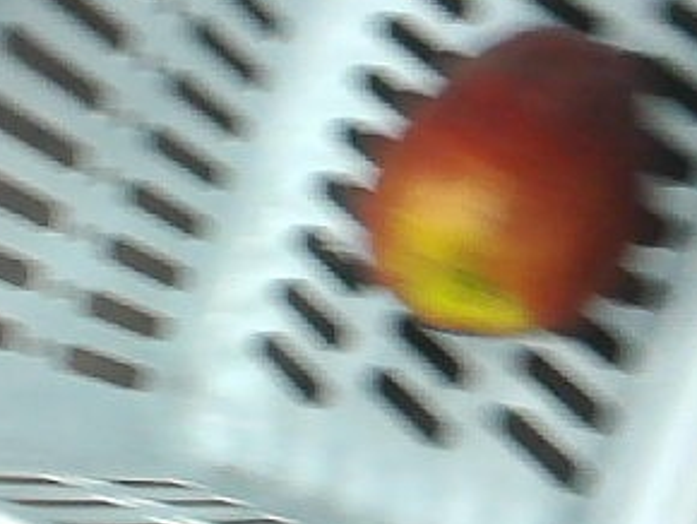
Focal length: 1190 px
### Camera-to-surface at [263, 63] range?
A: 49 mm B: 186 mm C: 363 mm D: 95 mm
C

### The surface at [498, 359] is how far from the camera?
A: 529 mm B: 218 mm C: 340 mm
C

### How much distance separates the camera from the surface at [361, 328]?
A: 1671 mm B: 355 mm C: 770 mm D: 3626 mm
B

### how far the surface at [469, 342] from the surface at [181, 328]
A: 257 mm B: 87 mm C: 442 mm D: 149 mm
B

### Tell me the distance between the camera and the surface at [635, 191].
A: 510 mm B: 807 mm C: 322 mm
C

